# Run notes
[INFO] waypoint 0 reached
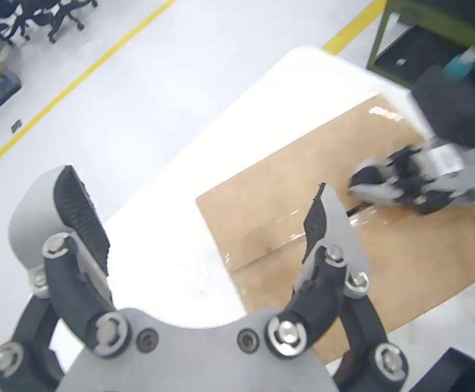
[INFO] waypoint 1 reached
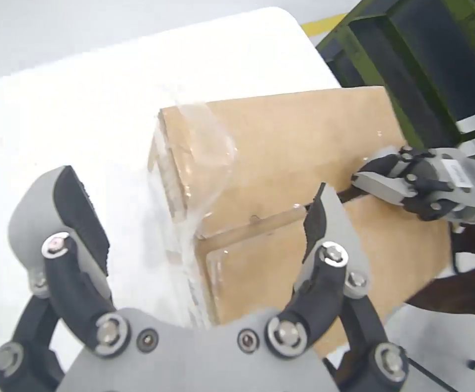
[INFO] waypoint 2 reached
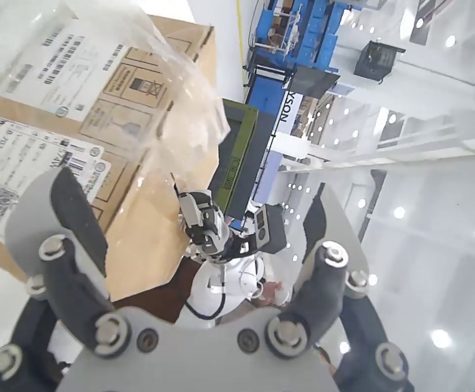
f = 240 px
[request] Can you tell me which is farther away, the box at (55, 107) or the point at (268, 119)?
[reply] the point at (268, 119)
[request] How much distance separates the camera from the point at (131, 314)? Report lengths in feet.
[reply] 0.2 ft
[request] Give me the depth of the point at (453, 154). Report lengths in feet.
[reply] 15.6 ft
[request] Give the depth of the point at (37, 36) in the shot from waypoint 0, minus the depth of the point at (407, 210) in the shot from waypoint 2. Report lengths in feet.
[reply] -10.8 ft
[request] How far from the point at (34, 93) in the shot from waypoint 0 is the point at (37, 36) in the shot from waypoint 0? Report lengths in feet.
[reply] 3.6 ft
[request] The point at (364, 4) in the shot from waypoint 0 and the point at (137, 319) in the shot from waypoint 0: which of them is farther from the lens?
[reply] the point at (364, 4) in the shot from waypoint 0
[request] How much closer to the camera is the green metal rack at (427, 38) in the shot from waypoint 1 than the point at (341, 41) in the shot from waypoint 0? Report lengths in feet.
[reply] 1.2 ft
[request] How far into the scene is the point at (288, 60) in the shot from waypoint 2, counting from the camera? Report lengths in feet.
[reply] 15.7 ft
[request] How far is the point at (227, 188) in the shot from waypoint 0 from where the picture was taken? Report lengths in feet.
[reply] 1.1 ft
